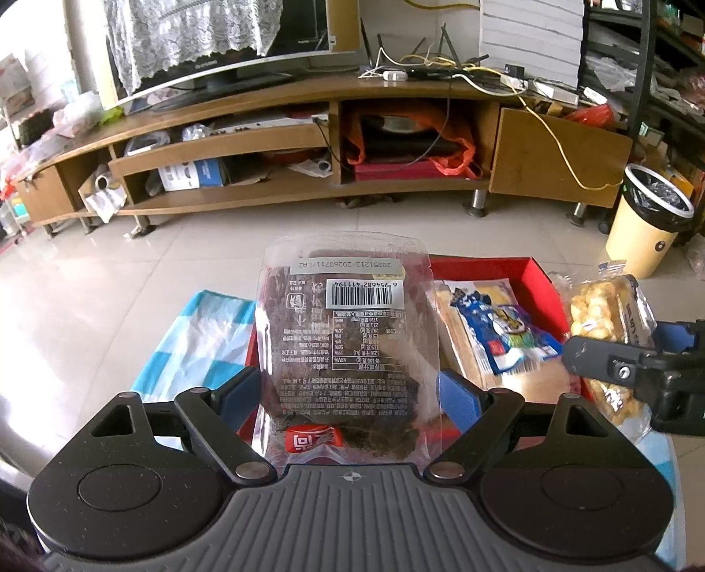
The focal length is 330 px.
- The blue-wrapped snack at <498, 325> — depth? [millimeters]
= 248
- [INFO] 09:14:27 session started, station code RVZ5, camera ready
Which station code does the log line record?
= The log line records station code RVZ5.
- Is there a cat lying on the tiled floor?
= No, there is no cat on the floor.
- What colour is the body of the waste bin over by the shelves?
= The bin's body is yellow.
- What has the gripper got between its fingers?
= It is holding a clear plastic package with dark contents and a printed label with a barcode.
